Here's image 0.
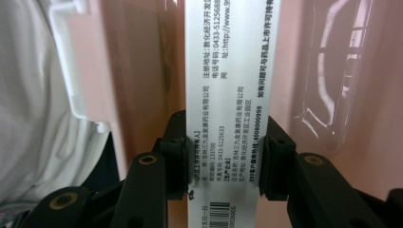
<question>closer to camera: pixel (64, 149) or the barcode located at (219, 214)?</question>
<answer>The barcode located at (219, 214)</answer>
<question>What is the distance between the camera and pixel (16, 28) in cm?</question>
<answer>19.3cm</answer>
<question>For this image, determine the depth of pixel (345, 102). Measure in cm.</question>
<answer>17.7cm</answer>
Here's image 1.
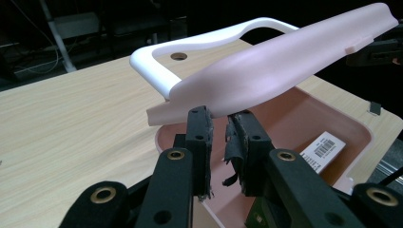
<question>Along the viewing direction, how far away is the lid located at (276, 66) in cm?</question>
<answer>9.9cm</answer>
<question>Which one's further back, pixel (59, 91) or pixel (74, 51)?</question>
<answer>Pixel (74, 51)</answer>
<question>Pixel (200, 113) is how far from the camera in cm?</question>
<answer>9.8cm</answer>
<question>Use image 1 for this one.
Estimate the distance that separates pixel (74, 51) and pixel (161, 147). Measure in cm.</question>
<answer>196.0cm</answer>
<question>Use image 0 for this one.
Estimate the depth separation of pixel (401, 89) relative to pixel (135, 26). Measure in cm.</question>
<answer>6.0cm</answer>
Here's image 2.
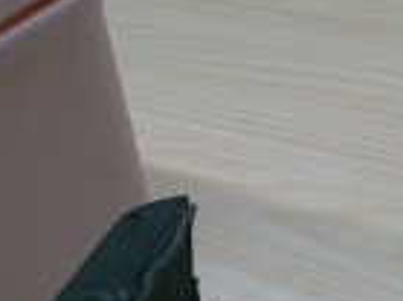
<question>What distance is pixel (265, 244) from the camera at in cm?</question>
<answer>24.9cm</answer>
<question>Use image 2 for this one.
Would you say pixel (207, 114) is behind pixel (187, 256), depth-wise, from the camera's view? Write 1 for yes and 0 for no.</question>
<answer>1</answer>
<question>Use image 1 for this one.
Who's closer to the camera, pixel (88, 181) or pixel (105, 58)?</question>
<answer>Pixel (88, 181)</answer>
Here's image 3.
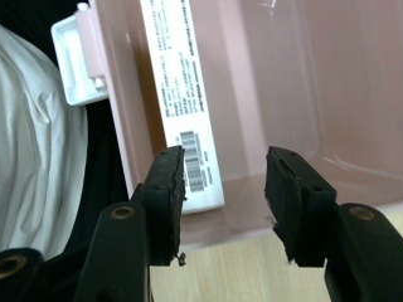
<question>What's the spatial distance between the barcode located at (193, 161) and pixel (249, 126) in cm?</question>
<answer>11.0cm</answer>
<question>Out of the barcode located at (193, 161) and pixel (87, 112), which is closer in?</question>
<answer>The barcode located at (193, 161)</answer>
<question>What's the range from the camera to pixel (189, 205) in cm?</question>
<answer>16.9cm</answer>
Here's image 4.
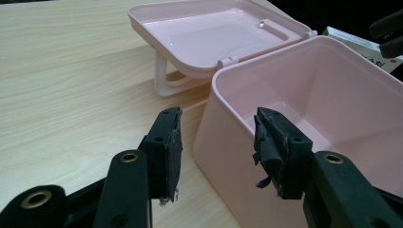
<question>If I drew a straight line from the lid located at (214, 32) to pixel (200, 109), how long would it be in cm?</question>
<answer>11.4cm</answer>
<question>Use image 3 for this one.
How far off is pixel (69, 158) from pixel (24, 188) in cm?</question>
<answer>5.8cm</answer>
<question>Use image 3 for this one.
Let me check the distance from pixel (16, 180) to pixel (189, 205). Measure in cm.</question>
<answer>21.1cm</answer>
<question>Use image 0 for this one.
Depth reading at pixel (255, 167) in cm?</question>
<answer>7.7cm</answer>
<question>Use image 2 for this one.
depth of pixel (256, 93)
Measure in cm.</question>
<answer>33.9cm</answer>
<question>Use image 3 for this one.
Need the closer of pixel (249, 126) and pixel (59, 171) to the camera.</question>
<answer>Pixel (249, 126)</answer>
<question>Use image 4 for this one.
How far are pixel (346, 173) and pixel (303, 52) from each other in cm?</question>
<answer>24.0cm</answer>
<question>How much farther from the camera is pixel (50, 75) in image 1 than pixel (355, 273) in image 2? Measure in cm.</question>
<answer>131.9cm</answer>
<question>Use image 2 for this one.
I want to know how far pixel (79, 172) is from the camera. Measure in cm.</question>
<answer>15.4cm</answer>
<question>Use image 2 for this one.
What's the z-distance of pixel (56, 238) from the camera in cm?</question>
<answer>15.2cm</answer>
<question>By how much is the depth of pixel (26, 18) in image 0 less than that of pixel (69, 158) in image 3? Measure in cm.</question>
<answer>12.7cm</answer>
